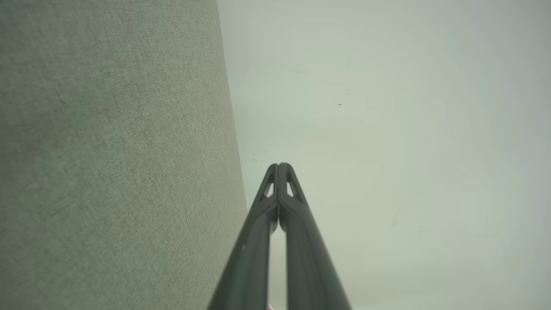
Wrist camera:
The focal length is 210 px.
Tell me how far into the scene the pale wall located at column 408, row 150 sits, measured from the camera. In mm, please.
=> 550 mm.
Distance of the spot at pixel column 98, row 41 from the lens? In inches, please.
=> 5.6 in.
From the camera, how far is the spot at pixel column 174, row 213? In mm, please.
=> 235 mm.
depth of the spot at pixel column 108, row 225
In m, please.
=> 0.152 m.
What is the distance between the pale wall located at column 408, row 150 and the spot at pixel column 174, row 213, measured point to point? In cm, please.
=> 57.1 cm.
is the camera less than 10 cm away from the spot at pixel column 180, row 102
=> No.
